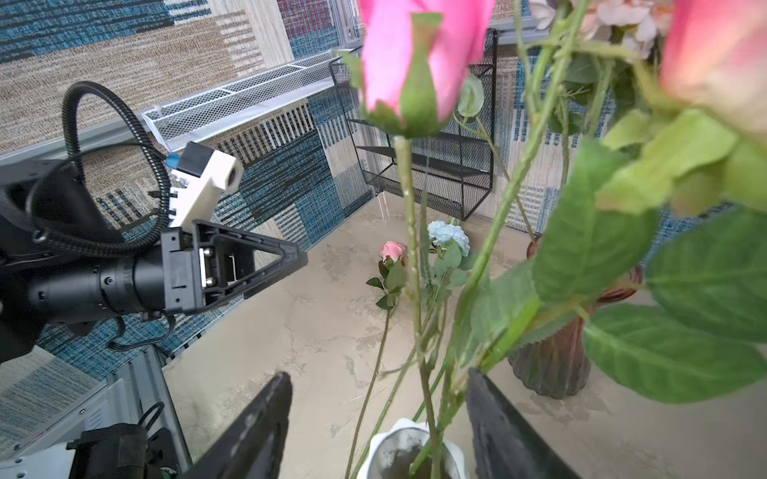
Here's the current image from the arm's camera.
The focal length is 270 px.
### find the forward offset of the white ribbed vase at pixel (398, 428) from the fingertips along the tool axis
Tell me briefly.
4.9 centimeters.

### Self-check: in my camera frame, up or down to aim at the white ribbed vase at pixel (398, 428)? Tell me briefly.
Down, in the camera frame.

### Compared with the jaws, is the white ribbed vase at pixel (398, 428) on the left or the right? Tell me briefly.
Looks like right.

